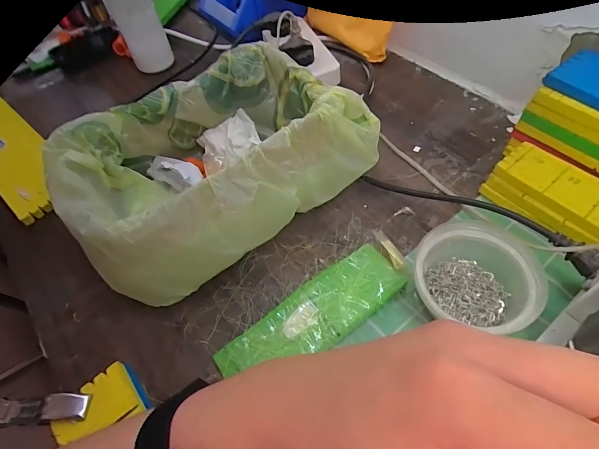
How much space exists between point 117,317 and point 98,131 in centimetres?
17.5

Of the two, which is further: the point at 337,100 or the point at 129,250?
the point at 337,100

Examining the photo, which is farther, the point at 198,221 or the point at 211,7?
the point at 211,7

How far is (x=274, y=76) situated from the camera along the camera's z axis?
0.400m

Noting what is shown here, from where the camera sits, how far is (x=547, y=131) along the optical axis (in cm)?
37.9

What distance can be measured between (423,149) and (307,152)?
0.178m

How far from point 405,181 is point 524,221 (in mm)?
132

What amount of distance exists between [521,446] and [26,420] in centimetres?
36.3

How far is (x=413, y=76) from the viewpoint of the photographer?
53.1cm

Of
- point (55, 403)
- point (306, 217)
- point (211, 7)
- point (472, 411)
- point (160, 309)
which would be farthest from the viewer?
point (211, 7)

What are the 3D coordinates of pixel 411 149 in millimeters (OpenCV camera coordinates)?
(138, -93, 445)

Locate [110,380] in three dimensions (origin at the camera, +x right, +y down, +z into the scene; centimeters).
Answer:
(-15.2, 12.5, 29.3)

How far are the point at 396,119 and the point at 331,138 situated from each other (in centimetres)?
16.5

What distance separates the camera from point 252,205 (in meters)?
0.321

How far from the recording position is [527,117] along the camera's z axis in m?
0.389

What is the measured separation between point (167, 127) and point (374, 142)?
21.4 cm

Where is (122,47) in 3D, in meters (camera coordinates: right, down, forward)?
(-0.281, -0.280, 0.576)

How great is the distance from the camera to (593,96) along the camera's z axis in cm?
33.7

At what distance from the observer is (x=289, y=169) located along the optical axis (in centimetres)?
33.9

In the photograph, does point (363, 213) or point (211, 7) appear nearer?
point (363, 213)

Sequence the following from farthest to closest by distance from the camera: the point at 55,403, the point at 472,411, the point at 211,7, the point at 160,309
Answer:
1. the point at 211,7
2. the point at 160,309
3. the point at 55,403
4. the point at 472,411

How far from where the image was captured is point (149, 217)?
0.285 metres

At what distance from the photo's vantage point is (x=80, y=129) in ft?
1.054
